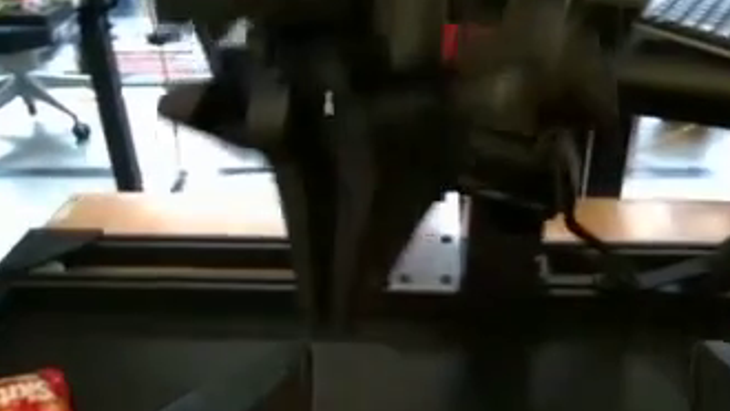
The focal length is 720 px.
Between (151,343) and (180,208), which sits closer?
(151,343)

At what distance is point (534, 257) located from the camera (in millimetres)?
492

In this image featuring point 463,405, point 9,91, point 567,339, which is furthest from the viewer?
point 9,91

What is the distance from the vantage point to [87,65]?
1978 millimetres

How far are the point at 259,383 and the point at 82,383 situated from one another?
0.419 meters

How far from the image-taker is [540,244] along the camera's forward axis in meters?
0.492

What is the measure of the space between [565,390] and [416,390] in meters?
0.093

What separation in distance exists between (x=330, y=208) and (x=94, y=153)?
270.1 centimetres

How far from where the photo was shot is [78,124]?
2.875 m

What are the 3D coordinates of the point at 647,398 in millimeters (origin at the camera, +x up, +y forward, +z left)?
(-120, 426, -175)

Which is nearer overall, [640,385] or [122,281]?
[640,385]

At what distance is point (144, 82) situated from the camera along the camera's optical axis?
10.436ft

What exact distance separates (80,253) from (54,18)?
4.076 ft

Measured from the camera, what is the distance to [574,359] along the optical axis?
1.511 ft

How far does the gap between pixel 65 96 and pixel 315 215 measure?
304.8 cm

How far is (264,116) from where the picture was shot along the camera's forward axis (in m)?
0.259

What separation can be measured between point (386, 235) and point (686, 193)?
94.60 inches

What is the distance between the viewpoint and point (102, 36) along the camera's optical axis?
1929 mm

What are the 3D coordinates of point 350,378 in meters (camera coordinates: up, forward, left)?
(-0.111, 0.453, 0.009)

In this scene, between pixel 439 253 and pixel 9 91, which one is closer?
pixel 439 253

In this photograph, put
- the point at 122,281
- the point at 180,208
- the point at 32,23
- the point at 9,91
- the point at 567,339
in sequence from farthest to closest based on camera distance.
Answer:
the point at 9,91 > the point at 32,23 > the point at 180,208 > the point at 122,281 > the point at 567,339

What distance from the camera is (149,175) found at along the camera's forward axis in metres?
2.522

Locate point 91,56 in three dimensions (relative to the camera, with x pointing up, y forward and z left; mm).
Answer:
(390, 1961, 716)
